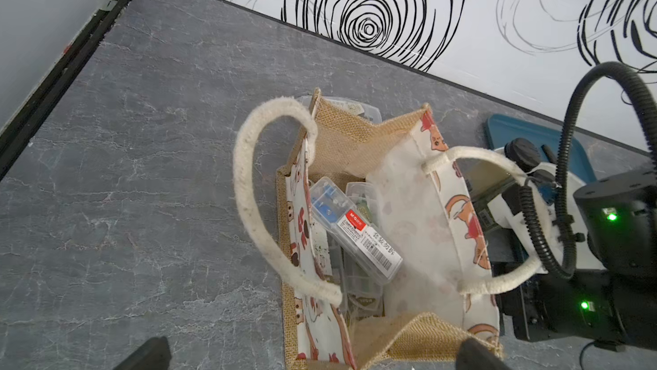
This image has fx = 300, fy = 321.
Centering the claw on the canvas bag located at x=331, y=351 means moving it 1.4 cm to the right and 11.8 cm down.
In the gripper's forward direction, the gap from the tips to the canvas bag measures 8.1 cm.
